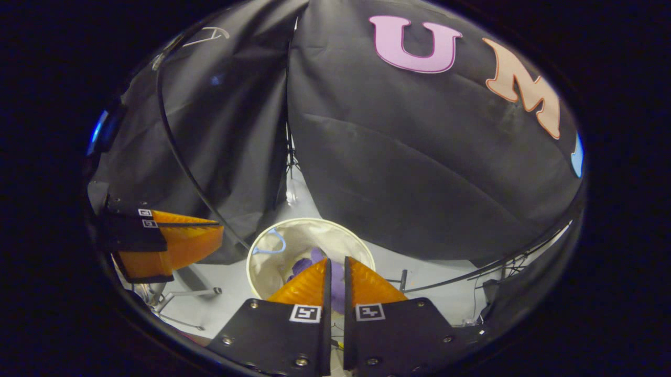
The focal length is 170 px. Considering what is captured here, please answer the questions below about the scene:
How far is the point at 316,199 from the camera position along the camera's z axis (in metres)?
0.946

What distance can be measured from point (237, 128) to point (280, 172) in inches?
14.82

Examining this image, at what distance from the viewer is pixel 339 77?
445 mm

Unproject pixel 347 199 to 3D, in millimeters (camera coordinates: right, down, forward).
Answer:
(54, 35, 797)

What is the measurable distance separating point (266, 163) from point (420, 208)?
69.8cm

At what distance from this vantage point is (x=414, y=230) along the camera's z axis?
0.696 metres

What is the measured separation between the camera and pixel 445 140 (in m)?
0.400

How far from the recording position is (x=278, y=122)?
0.622m

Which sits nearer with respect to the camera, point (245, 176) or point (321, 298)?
point (321, 298)

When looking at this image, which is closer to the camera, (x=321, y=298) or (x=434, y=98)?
(x=321, y=298)

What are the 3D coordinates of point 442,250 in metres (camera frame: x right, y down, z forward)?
(0.544, 0.336, 0.693)

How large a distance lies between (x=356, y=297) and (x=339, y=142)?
60.7 centimetres

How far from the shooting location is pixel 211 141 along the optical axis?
0.537 meters

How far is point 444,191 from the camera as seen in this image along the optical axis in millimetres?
499

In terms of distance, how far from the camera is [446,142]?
1.322 feet

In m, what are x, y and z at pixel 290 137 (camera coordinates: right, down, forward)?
(-0.219, -0.297, 0.733)

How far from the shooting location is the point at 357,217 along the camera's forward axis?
0.848 m

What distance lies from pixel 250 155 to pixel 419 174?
68.0 cm

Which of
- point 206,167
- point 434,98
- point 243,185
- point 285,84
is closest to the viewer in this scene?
point 434,98

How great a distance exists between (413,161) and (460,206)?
0.261 m

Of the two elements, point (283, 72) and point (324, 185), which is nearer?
point (283, 72)

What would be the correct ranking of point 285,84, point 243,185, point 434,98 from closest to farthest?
point 434,98
point 285,84
point 243,185

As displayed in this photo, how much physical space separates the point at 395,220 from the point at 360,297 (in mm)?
689
